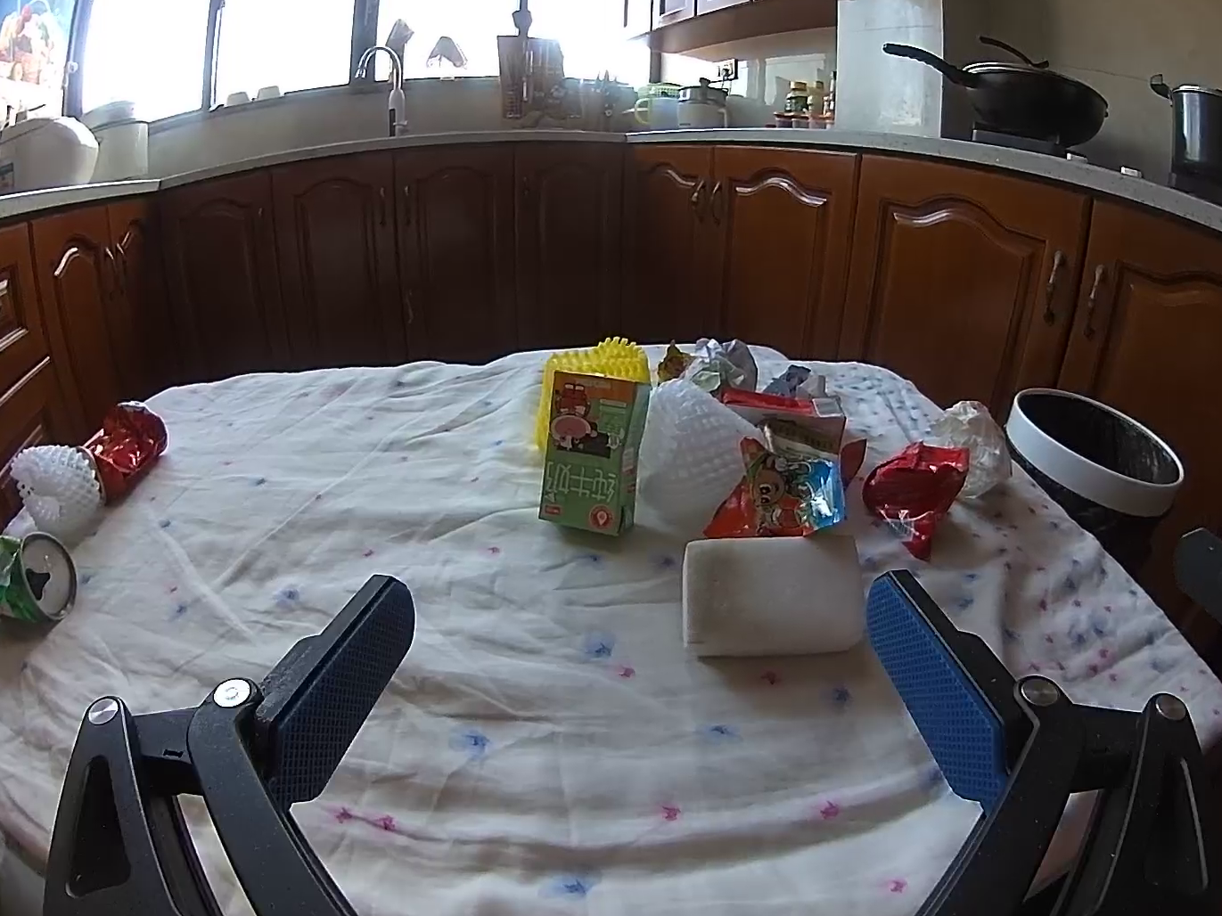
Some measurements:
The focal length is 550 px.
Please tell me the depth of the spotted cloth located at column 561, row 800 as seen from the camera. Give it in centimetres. 15.7 cm or so.
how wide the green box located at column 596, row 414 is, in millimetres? I'd put it at 49 mm.
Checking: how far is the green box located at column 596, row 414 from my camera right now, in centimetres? 28.6 cm from the camera.
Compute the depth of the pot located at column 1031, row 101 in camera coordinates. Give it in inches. Around 26.6 in.
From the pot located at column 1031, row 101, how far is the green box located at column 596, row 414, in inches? Estimated: 39.6 in.
